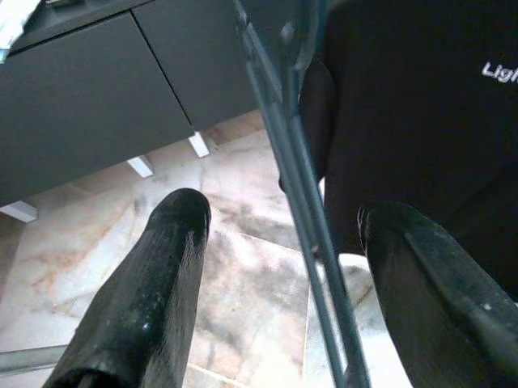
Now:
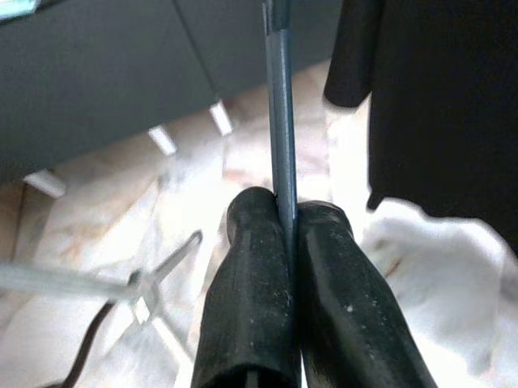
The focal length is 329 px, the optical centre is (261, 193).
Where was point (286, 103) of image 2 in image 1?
moved
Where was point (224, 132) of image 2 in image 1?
[201, 154]
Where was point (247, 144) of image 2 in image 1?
[224, 166]
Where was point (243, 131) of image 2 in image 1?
[220, 153]
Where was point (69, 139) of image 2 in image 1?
[40, 171]
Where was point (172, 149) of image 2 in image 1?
[149, 171]
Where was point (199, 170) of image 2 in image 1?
hidden
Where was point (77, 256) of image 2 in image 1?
[51, 285]
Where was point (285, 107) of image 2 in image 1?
moved
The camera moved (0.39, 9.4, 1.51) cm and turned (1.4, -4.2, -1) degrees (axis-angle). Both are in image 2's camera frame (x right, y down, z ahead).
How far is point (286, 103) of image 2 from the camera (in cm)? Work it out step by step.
Match in image 1: it moved, so can't triangulate
Estimated depth ~ 8.2 cm
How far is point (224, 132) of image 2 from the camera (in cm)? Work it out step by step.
Match in image 1: (201, 154)
Lens distortion: small
With the camera's turn undone = (201, 154) rotated by (-1.4, 4.2, 1) degrees = (226, 162)
Disparity in y = 162 - 132 = 30 px
Pixels from centre = 162 - 193 = -31 px
Depth = (focal length * move down - pixels from centre * move ahead) / disparity = (329 * 9.4 - (-31) * 1.51) / 30 = (3092.6 - (-46.81)) / 30 = 3139.41 / 30 = 104.6 cm
